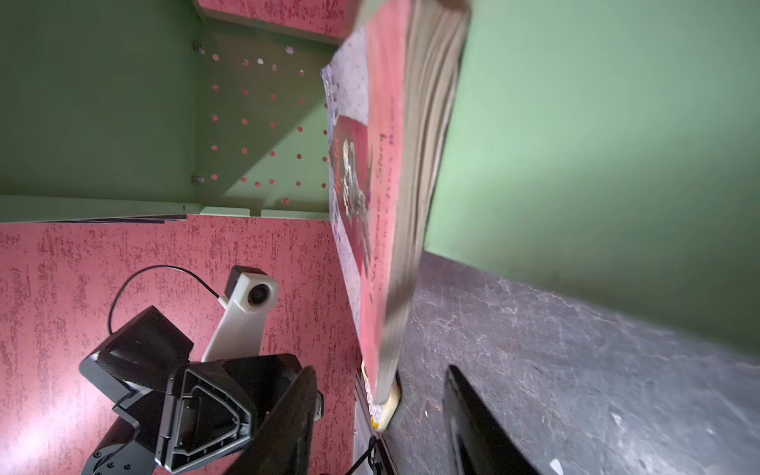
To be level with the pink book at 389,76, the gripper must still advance 0.8 inches.
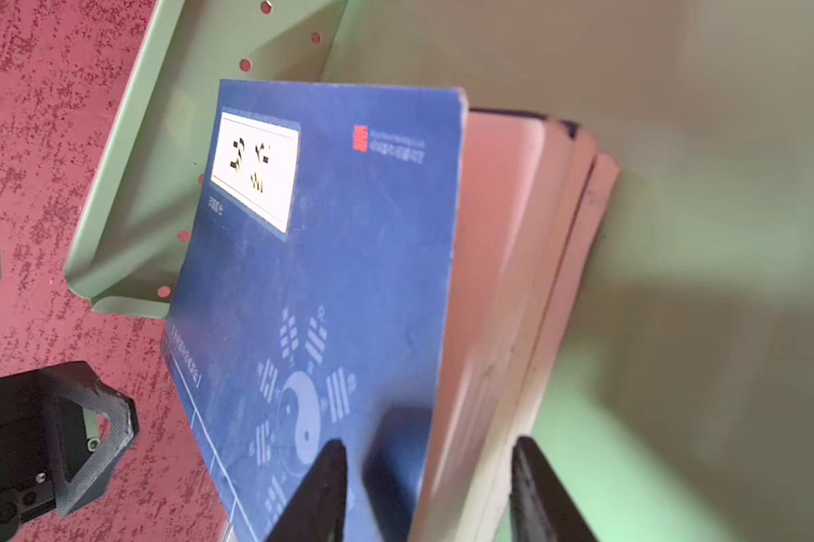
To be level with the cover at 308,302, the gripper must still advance 1.4 inches.
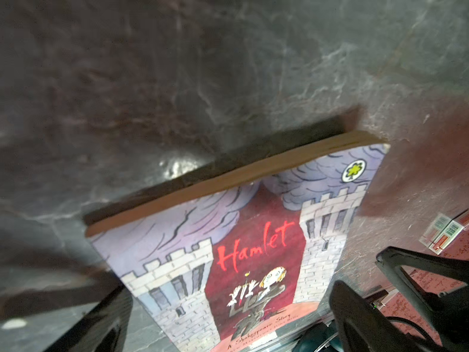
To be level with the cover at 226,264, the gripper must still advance 0.6 inches.
